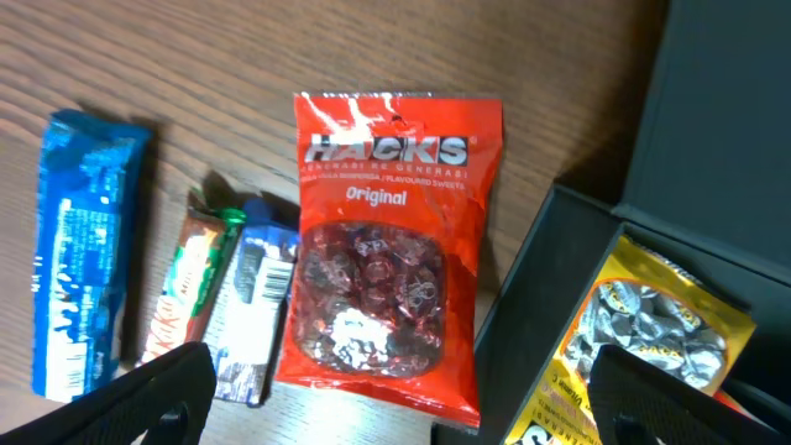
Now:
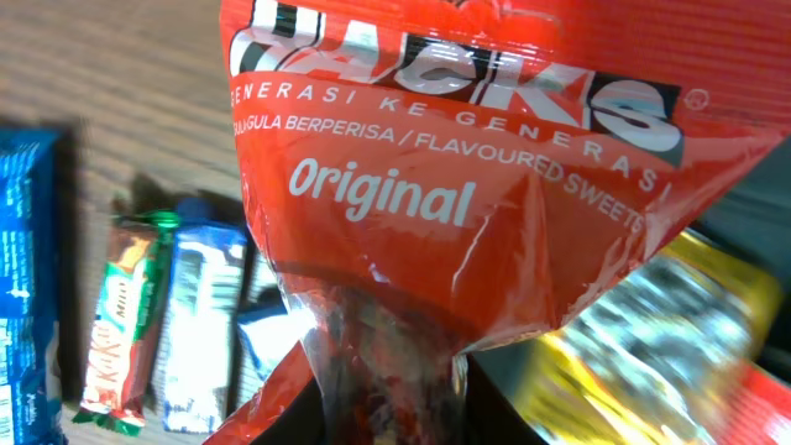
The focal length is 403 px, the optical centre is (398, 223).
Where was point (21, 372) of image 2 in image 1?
[96, 333]
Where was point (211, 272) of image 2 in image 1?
[268, 265]
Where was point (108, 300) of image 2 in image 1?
[175, 280]
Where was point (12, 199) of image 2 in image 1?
[110, 186]
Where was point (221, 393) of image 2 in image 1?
[261, 370]
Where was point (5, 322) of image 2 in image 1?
[90, 289]
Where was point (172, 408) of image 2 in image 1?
[218, 378]
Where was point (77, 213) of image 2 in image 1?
[152, 199]
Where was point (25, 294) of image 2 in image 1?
[108, 267]
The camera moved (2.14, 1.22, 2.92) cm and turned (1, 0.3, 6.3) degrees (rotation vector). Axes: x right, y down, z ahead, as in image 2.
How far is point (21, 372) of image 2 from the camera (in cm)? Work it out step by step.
In image 1: (96, 333)
Lens distortion: small
With the camera's turn undone = (96, 333) rotated by (-1, -0.3, -6.3) degrees = (105, 374)
Disparity in x = 105 - 21 = 84 px
Pixels from centre = 105 - 398 = -293 px
Depth = (focal length * move right - pixels from centre * move ahead) / disparity = (403 * 2.14 - (-293) * 2.92) / 84 = (862.42 - (-855.56)) / 84 = 1717.98 / 84 = 20.5 cm
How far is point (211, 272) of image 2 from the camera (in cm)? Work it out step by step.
In image 1: (268, 265)
Lens distortion: small
With the camera's turn undone = (268, 265) rotated by (-1, -0.3, -6.3) degrees = (271, 286)
Disparity in x = 271 - 211 = 60 px
Pixels from centre = 271 - 398 = -127 px
Depth = (focal length * move right - pixels from centre * move ahead) / disparity = (403 * 2.14 - (-127) * 2.92) / 60 = (862.42 - (-370.84)) / 60 = 1233.26 / 60 = 20.6 cm
